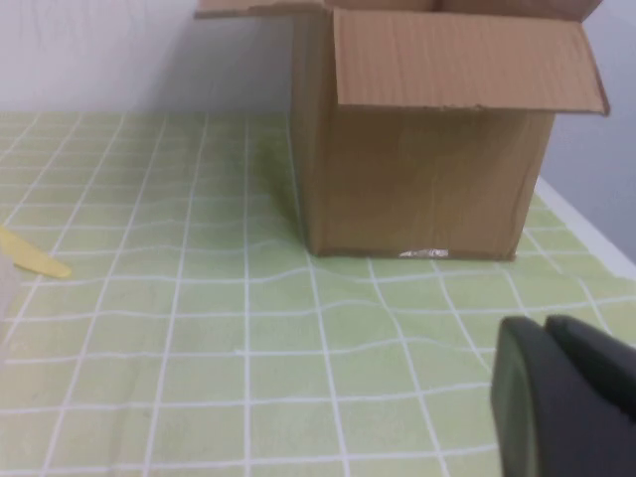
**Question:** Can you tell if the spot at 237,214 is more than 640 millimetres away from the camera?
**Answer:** No.

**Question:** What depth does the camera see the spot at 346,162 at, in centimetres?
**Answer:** 39.0 centimetres.

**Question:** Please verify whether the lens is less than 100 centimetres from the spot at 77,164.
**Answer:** Yes.

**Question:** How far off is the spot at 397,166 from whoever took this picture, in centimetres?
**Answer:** 39.4 centimetres.

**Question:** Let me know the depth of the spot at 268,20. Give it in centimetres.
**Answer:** 63.2 centimetres.

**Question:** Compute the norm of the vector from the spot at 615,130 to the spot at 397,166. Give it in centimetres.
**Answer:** 45.0 centimetres.

